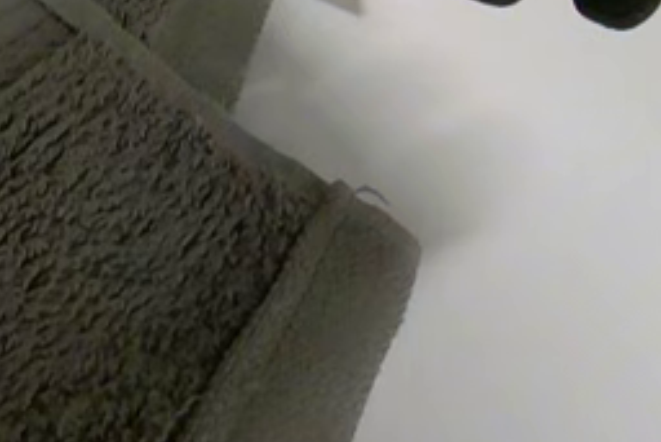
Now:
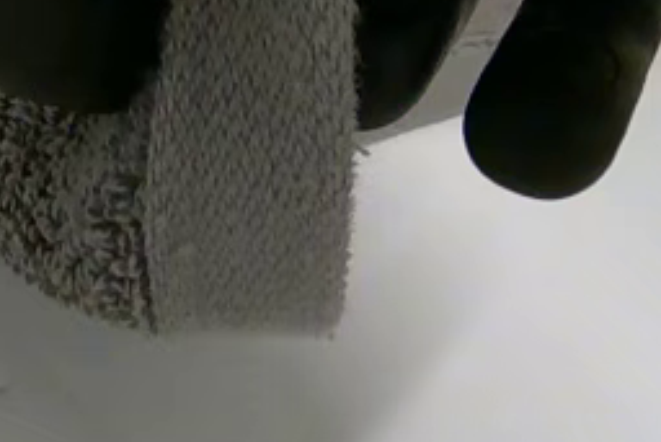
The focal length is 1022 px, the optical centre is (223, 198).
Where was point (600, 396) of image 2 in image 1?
out of view
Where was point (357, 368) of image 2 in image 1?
out of view
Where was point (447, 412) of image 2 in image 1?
out of view
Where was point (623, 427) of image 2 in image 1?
out of view
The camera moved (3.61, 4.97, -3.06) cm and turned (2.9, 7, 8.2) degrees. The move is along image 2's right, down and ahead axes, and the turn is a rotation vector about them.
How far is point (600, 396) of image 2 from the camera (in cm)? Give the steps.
Same point in image 1: out of view, so can't triangulate
Depth by eye: about 23.8 cm
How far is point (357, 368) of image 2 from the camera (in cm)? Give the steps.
Same point in image 1: out of view, so can't triangulate
Depth by eye: about 20.1 cm
